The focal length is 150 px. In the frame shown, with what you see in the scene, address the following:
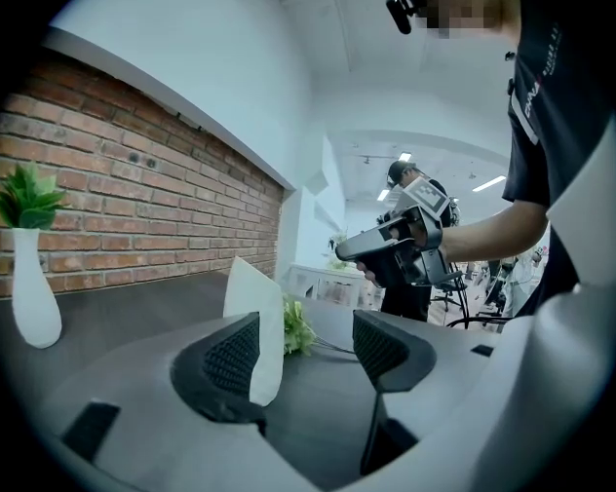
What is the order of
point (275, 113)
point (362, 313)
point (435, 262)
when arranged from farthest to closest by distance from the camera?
point (275, 113) > point (435, 262) > point (362, 313)

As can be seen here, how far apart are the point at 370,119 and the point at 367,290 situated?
273.6cm

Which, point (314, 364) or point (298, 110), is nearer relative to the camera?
point (314, 364)

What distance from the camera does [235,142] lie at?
1.969 feet

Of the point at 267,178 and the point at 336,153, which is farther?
the point at 336,153

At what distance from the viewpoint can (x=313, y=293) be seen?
207.2cm

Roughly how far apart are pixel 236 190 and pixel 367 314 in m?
0.929

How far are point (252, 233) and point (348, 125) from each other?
1422mm

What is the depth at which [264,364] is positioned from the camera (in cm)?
14.3

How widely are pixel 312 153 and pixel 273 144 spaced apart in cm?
51.8

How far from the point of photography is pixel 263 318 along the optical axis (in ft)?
0.470

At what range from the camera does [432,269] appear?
0.159 m

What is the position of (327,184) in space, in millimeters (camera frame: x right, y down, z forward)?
(213, -689, 1564)

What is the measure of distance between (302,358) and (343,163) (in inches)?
155.82

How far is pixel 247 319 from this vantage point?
8.2 centimetres

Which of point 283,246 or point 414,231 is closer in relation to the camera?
point 414,231

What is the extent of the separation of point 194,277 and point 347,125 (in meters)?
1.791

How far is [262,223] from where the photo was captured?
110.5 centimetres

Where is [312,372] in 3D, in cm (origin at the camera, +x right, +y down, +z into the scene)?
(0.8, 23.2, 22.1)

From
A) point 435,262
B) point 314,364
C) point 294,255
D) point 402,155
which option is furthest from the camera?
point 402,155

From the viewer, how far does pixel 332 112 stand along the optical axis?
1.262m

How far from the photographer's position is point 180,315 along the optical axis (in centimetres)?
29.3

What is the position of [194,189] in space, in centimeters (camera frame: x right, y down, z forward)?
(-51.7, -25.6, 54.7)
